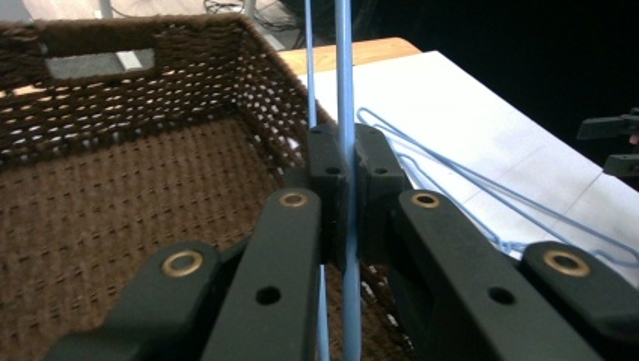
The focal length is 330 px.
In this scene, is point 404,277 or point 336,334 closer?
point 404,277

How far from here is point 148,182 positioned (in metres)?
0.307

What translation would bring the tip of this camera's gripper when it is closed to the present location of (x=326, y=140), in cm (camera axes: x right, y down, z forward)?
(-0.3, -0.8, -0.1)

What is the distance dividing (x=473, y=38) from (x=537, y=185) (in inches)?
37.88

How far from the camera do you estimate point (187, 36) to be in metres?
0.307

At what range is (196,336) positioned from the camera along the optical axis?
0.053m

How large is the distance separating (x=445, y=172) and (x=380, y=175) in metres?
0.395

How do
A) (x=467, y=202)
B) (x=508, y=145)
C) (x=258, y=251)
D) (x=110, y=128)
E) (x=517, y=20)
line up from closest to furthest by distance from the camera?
(x=258, y=251) < (x=110, y=128) < (x=467, y=202) < (x=508, y=145) < (x=517, y=20)

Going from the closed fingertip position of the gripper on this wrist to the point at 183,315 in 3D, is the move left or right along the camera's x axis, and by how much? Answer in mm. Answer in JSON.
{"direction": "left", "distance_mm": 26}

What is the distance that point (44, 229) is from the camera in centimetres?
25.4

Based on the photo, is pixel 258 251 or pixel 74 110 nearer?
pixel 258 251

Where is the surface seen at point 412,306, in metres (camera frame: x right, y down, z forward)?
(0.021, 0.029, 0.074)

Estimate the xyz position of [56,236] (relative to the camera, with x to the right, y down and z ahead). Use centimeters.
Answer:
(-20.5, 4.4, 25.3)

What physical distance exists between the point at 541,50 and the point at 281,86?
1.118m

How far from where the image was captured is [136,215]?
0.927 ft

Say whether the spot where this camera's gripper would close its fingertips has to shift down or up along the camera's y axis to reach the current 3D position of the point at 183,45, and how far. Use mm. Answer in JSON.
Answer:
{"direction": "up", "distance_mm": 125}

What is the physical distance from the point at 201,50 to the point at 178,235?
0.183 metres

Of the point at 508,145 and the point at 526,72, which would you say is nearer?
the point at 508,145

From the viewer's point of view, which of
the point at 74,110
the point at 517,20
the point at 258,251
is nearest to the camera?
the point at 258,251

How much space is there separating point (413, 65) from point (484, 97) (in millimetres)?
151

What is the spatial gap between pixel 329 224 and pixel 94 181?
0.945 ft

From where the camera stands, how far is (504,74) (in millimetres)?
1162

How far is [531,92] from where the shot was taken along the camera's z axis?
43.54 inches

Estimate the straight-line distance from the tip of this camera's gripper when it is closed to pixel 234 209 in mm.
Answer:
225

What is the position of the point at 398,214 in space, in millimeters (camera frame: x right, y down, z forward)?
(19, 8, 80)

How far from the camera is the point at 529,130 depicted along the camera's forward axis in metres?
0.595

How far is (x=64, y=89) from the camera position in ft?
0.906
